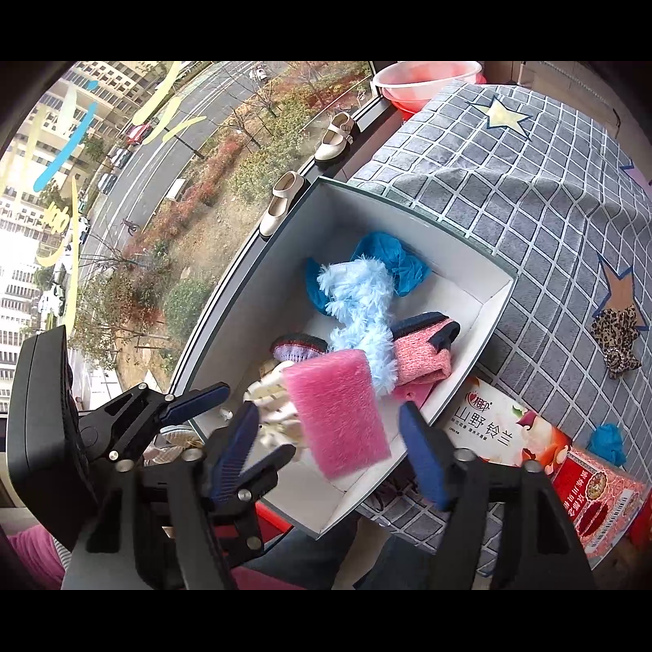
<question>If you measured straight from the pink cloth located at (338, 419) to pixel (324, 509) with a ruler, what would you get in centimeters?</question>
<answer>14.5</answer>
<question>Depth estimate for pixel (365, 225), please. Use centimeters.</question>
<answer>25.0</answer>
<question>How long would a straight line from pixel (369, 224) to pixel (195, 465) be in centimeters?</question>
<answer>25.6</answer>
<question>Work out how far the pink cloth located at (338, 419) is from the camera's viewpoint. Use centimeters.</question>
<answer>14.7</answer>
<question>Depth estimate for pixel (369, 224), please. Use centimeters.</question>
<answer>24.4</answer>
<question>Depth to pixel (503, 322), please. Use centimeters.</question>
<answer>22.8</answer>
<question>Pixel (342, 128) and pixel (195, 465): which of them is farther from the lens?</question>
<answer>pixel (342, 128)</answer>
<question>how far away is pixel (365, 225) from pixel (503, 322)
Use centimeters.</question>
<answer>18.6</answer>
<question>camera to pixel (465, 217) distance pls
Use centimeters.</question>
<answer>24.8</answer>
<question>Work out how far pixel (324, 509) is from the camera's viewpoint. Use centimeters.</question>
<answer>21.7</answer>
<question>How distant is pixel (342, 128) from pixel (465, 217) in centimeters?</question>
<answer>69.2</answer>
